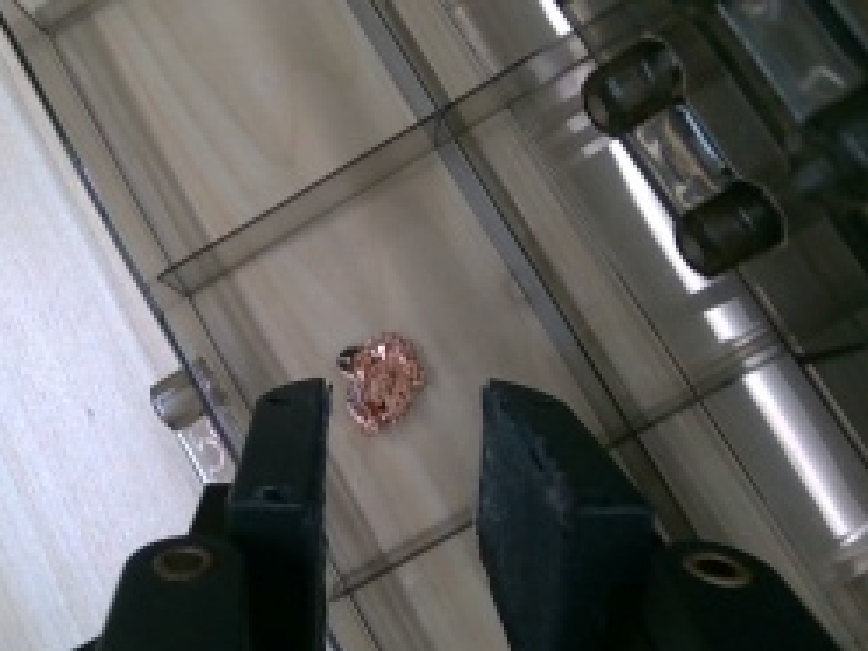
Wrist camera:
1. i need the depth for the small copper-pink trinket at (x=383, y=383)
6.3 inches
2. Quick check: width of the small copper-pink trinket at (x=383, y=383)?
0.7 inches
